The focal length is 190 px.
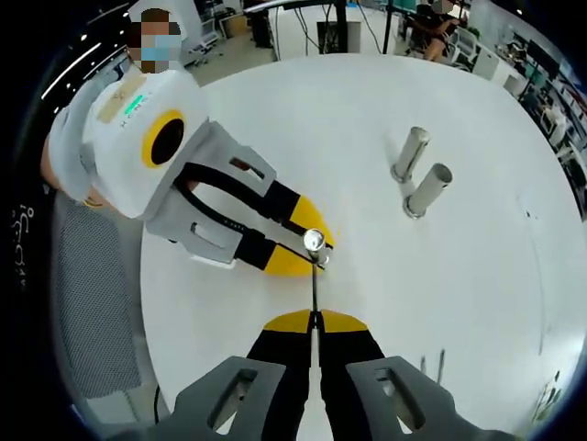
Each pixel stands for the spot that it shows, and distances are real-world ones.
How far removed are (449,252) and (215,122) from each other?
23.5 centimetres

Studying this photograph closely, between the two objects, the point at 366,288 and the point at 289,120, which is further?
the point at 289,120

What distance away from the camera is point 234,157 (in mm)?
118

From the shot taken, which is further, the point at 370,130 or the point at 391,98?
the point at 391,98

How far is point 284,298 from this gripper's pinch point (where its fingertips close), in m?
0.042

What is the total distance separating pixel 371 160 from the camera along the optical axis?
7.98 inches

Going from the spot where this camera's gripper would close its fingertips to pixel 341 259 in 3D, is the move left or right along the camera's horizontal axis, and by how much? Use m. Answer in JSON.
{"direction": "right", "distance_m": 0.028}

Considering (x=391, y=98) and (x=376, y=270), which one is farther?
(x=391, y=98)

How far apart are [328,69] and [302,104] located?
14.4 cm

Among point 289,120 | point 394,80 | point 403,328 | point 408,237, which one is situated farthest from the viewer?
point 394,80

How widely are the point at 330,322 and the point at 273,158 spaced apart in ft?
0.611

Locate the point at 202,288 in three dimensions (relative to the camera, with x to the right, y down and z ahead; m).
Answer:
(-0.105, 0.066, 0.170)

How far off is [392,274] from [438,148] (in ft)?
0.605

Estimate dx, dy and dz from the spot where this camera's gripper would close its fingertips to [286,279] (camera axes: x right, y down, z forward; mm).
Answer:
(-21, -13, 41)

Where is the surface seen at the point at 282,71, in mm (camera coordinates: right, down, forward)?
(-49, -314, 307)

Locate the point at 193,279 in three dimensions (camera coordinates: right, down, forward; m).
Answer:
(-0.117, 0.058, 0.174)

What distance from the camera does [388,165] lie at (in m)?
0.198

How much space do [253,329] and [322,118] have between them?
259mm

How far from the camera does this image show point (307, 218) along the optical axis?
135mm

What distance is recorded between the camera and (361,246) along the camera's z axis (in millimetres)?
170

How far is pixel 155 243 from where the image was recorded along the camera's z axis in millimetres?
194

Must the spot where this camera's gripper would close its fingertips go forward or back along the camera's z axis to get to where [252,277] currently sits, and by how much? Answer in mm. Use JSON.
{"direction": "forward", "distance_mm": 44}

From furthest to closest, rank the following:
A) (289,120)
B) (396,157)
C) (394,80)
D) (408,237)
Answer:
(394,80) → (289,120) → (396,157) → (408,237)

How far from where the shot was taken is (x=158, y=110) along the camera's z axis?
0.154ft

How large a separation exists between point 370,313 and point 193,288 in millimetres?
173

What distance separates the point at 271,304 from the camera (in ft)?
0.524

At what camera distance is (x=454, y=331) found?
128mm
